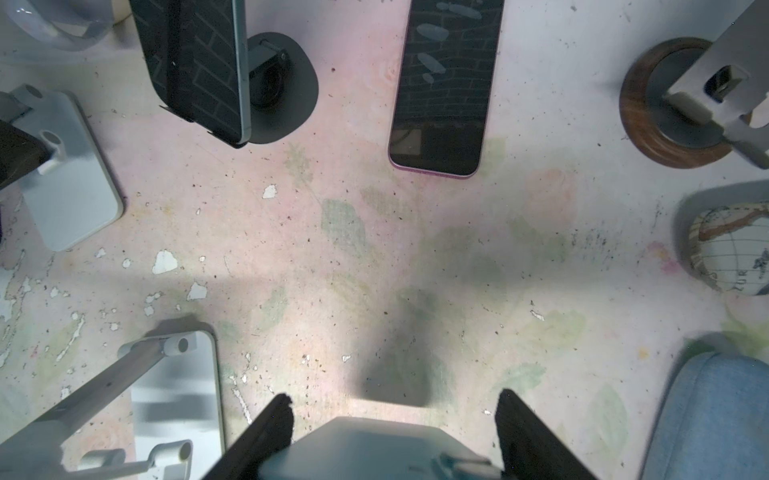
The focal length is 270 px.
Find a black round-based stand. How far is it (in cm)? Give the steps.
Position in the image: (284, 92)
Edges: (282, 34), (284, 136)
Size in pixels = √((284 - 282)² + (136 - 34)²) = 102 px
True size ≈ 7.9 cm
Distance = focal length × true size / size in pixels = 270 × 7.9 / 102 = 20.9 cm
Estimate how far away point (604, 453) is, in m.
0.202
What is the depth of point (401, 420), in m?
0.208
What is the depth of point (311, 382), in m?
0.210
